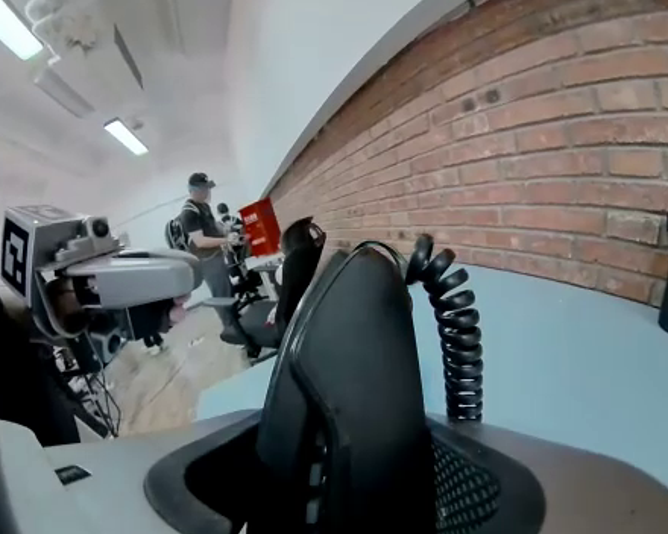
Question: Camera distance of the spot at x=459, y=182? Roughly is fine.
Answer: 60 centimetres

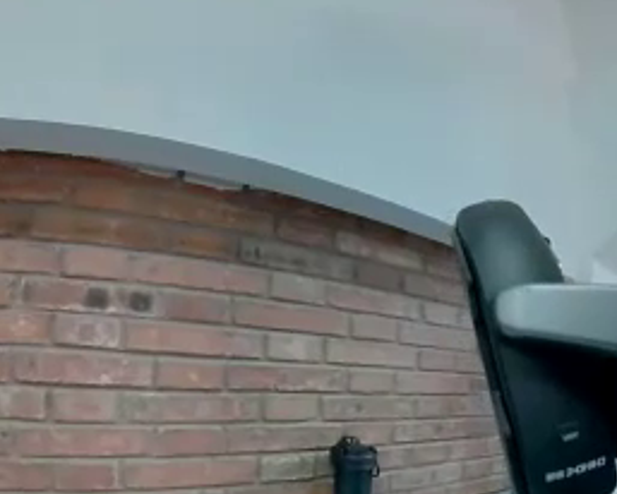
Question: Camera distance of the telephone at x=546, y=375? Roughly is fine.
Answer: 14 centimetres

